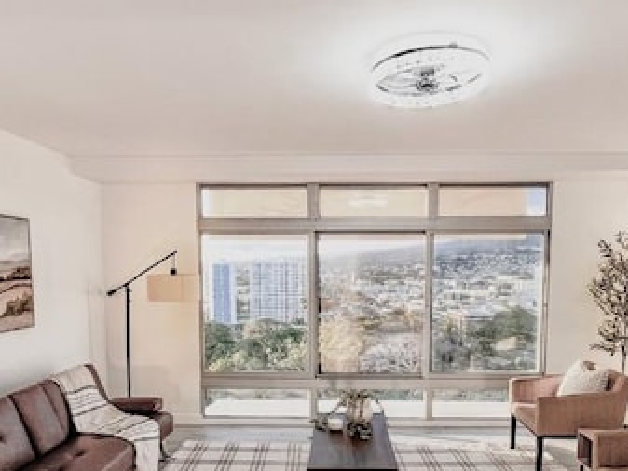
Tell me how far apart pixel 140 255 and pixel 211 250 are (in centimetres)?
71

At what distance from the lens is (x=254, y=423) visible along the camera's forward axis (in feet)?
17.0

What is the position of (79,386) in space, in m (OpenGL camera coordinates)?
(-1.84, -1.20, -4.02)

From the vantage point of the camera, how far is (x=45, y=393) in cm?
366

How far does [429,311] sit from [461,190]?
125 centimetres

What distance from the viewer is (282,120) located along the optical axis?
12.4ft

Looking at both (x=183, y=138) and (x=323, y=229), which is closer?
(x=183, y=138)

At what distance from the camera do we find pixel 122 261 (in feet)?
17.7

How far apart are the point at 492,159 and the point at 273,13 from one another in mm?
2798

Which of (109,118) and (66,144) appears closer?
(109,118)

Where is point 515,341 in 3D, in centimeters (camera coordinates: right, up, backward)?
(207, -111, -522)

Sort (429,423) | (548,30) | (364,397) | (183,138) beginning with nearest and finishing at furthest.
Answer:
1. (548,30)
2. (364,397)
3. (183,138)
4. (429,423)

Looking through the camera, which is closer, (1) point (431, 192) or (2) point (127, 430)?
(2) point (127, 430)

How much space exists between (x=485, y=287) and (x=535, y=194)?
3.38 feet

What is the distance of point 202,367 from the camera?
5.32 metres

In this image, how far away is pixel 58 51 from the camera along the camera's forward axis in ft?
8.94

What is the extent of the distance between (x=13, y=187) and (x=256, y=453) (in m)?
2.83

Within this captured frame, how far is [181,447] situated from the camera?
445 cm

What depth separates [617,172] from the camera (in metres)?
4.56

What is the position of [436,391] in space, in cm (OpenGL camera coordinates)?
(127, -163, -518)

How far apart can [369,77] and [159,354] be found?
3723mm

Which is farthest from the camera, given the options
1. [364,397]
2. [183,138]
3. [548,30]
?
[183,138]

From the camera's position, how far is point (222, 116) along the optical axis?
3.69 metres
